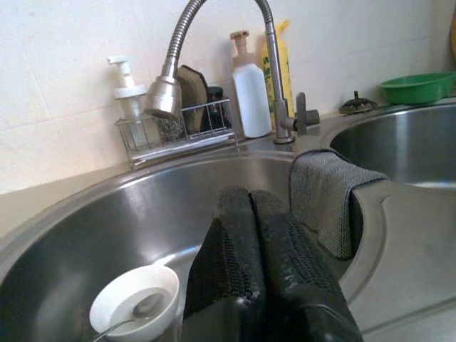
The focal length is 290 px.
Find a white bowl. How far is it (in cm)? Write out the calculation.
Position in the image: (135, 301)
Edges: (92, 302), (178, 302)
Apparent span = 178 − 92 = 86 px
True span ≈ 10.7 cm
Depth = focal length × true span ÷ apparent span = 290 × 10.7 ÷ 86 = 36.1 cm
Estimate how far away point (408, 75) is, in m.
0.640
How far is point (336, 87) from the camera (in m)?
0.607
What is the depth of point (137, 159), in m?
0.480
